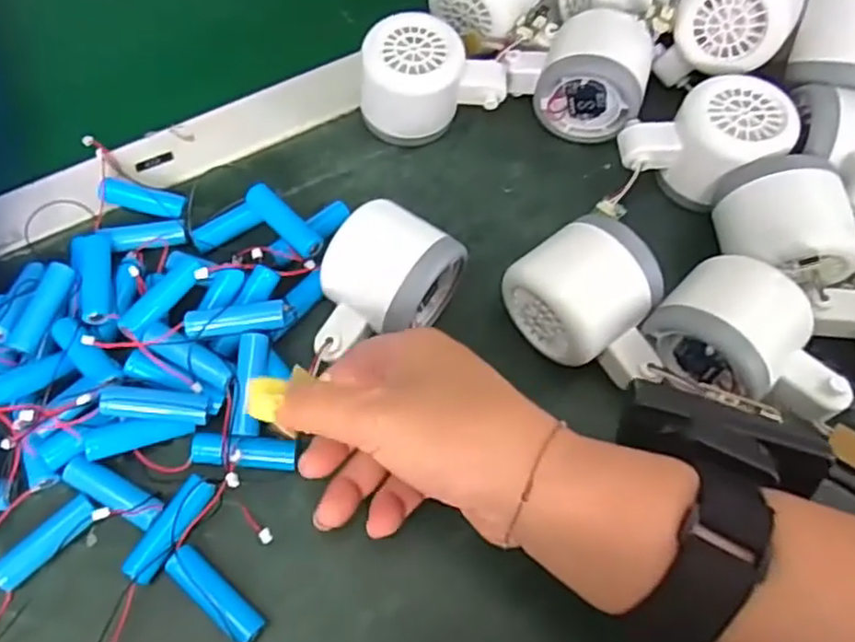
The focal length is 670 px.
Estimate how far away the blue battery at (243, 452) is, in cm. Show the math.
Endpoints: (190, 447), (296, 456)
True span ≈ 5.1 cm
Apparent span = √((296 - 190)² + (456 - 447)²) = 106 px
Distance from the camera = focal length · true span / apparent span = 670 · 5.1 / 106 = 32.2 cm
